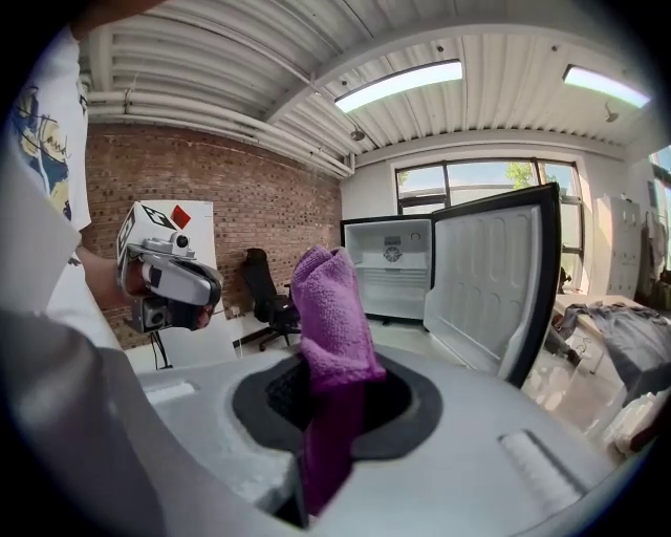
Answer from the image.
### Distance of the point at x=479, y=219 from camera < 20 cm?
No.

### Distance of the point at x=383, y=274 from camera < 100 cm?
Yes.

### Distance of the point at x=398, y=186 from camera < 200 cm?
No.

